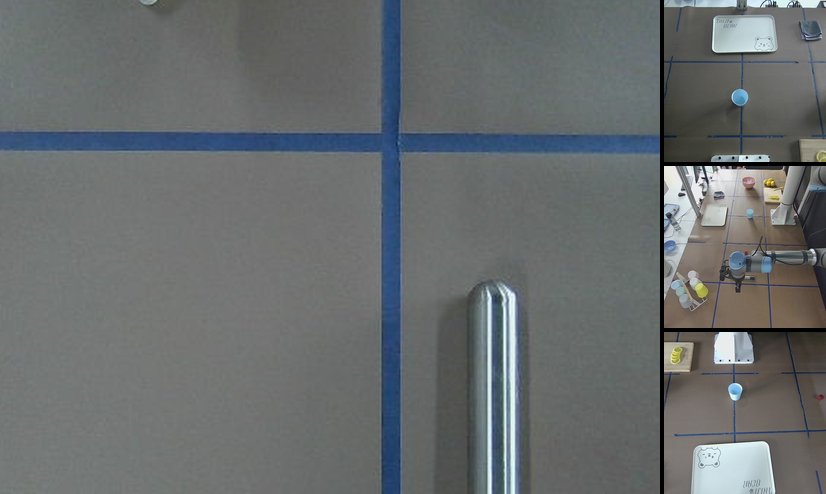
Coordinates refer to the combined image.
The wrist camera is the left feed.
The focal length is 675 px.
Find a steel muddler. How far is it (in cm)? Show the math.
Location: (493, 460)
Endpoints: (469, 468), (521, 468)
Span in the image = 521 − 469 = 52 px
Actual span ≈ 2.6 cm
Depth = focal length × actual span ÷ span in the image = 675 × 2.6 ÷ 52 = 33.8 cm
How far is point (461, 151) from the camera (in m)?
0.356
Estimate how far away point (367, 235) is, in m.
0.355
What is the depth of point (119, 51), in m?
0.356
